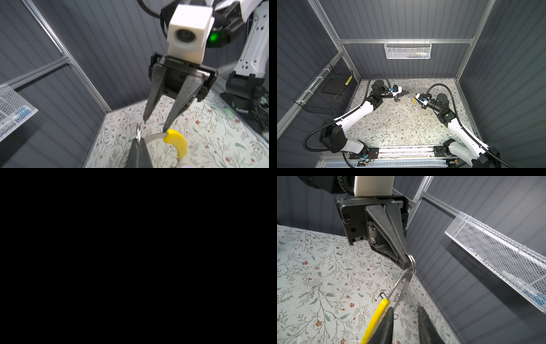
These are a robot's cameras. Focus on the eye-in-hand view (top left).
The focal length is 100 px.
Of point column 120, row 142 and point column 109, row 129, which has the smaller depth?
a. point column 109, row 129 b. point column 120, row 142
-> b
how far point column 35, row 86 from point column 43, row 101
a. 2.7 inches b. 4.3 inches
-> a
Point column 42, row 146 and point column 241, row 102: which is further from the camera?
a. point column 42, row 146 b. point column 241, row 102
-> a
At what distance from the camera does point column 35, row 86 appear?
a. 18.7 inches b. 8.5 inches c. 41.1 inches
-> a
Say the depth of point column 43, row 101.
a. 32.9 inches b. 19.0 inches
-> b
